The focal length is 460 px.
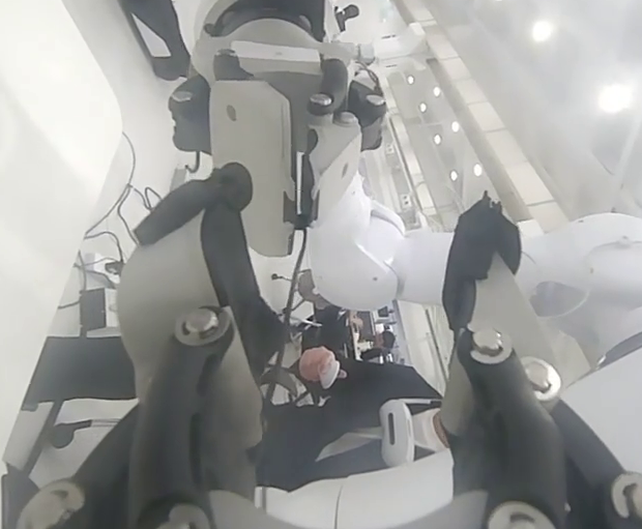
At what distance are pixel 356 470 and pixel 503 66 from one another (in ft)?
19.001

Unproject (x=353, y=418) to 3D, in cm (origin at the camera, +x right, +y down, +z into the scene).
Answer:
(9.5, 40.0, 125.2)

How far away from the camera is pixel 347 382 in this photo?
131.4 centimetres

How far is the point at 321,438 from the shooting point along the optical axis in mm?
1217

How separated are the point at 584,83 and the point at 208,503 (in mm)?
5285

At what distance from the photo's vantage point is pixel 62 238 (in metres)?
0.464

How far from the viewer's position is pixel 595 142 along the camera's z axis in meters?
4.263

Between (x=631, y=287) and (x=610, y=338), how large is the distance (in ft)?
0.187

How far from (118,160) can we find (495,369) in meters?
2.179

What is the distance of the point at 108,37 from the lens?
2.085 meters

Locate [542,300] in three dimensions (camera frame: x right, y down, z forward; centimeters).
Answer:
(24.8, 3.8, 49.6)

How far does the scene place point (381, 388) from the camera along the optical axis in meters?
1.316

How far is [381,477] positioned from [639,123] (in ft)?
14.825

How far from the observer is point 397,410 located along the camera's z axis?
123.3 cm

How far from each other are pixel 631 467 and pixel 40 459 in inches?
57.49

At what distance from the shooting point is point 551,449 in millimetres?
73

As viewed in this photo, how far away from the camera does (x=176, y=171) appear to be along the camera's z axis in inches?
101.76

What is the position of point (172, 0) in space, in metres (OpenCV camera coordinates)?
(-0.690, -1.258, 2.158)

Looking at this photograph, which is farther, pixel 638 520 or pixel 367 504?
pixel 367 504
